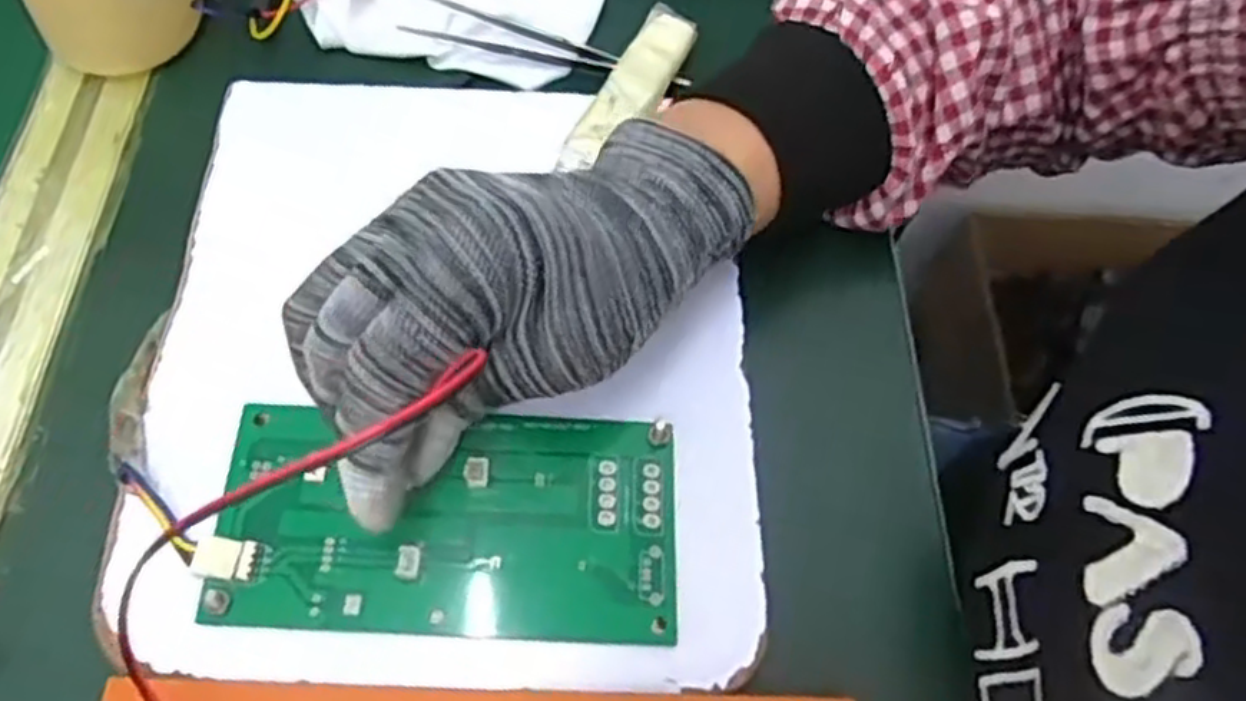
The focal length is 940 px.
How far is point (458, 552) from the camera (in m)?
0.277
